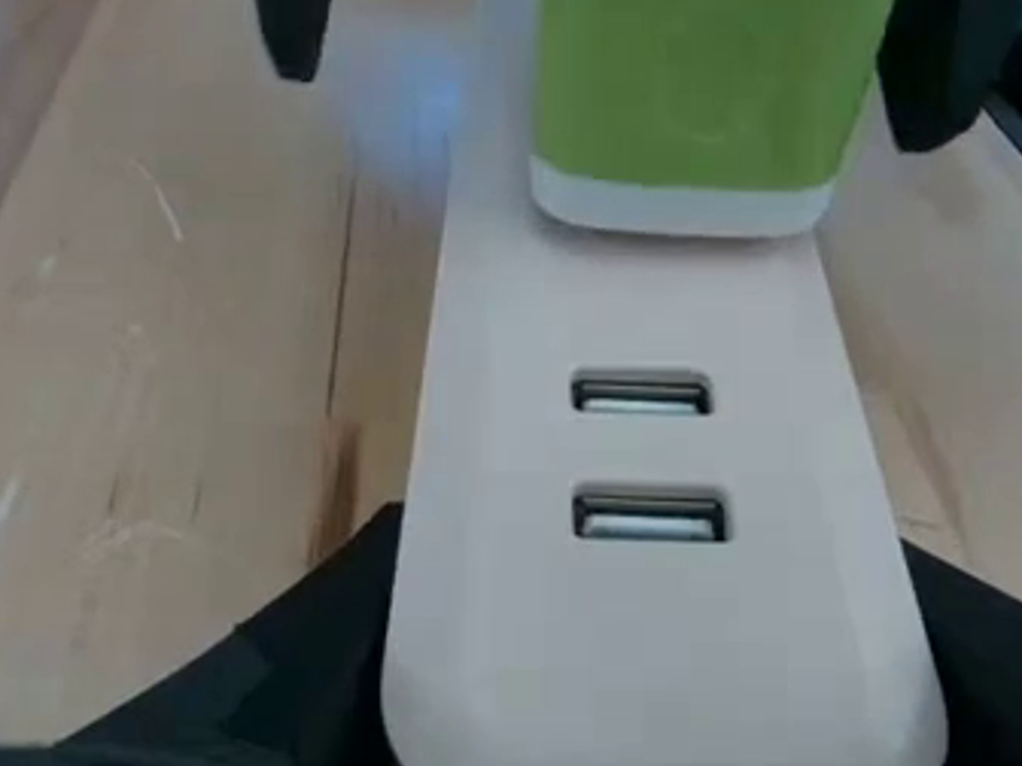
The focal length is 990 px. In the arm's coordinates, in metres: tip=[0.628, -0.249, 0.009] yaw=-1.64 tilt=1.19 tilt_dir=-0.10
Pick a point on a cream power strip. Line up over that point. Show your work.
Cream power strip: pixel (655, 539)
Spot straight below the gripper: (595, 568)
Error right in the picture ≈ 0.001 m
Error up in the picture ≈ -0.015 m (measured in the arm's xy plane; from this camera angle, the point appears above the landing spot)
Picture right, in the arm's axes = (cos(yaw), sin(yaw)) = (cos(-1.64), sin(-1.64)) = (-0.069, -0.998)
Picture up, in the arm's axes = (-sin(yaw), cos(yaw)) = (0.998, -0.069)
Move = error right * picture right + error up * picture up = 0.001 * (-0.069, -0.998) + (-0.015) * (0.998, -0.069) = (-0.015, 0.000) m
Goal = tip + move = (0.628, -0.249) + (-0.015, 0.000) = (0.613, -0.249) m
Distance to move = sqrt((-0.015)^2 + 0.000^2) = 0.015 m
Lined up before the move (within 0.02 m)? 0.015 < 0.02, so yes
